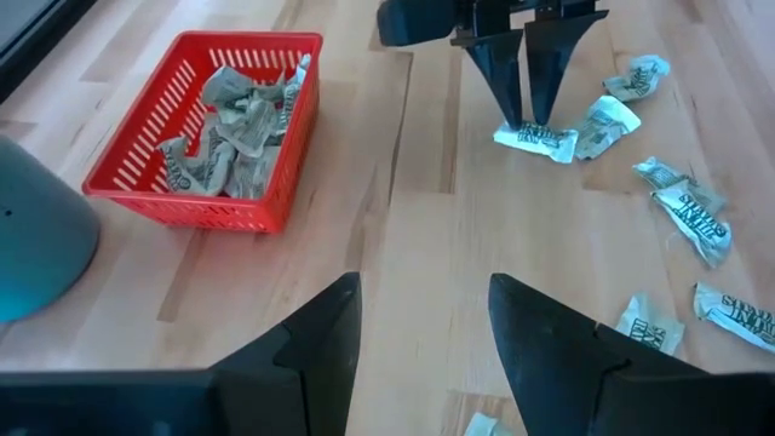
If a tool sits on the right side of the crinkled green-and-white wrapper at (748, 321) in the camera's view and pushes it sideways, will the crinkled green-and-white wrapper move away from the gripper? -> No
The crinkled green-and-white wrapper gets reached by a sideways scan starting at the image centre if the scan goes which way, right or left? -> Right
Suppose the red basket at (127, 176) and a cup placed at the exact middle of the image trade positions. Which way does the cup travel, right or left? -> Left
